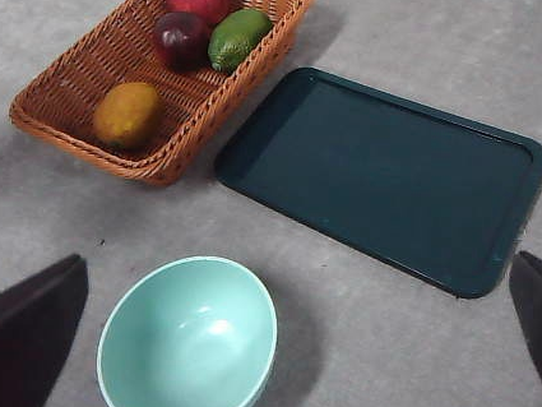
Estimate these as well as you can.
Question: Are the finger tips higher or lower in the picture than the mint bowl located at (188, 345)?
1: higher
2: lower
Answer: 1

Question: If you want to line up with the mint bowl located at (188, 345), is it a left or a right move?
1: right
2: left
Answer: 2

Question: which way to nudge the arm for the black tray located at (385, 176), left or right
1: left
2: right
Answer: 2

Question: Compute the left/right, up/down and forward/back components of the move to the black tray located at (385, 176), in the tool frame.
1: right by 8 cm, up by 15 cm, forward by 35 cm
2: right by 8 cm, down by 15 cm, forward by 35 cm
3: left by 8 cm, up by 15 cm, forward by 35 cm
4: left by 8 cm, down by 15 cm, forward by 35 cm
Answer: 2

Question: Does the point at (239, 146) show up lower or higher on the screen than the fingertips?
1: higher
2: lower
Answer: 1

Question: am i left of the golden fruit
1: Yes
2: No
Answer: 2

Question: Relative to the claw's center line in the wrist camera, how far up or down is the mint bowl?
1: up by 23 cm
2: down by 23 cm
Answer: 2

